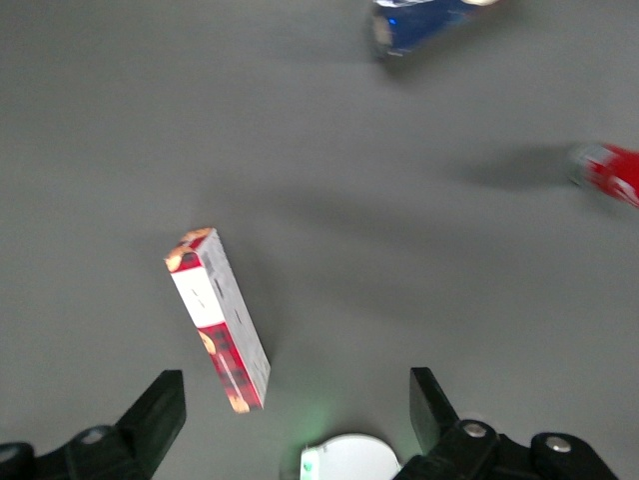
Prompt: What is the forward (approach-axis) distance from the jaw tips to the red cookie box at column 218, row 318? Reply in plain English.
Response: The approach depth from the fingertips to the red cookie box is about 11.8 inches.

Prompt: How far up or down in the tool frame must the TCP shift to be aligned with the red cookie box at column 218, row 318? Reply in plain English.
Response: In the gripper's own frame, the vertical correction needed to align with the red cookie box at column 218, row 318 is 3.4 inches down.

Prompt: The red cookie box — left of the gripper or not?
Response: yep

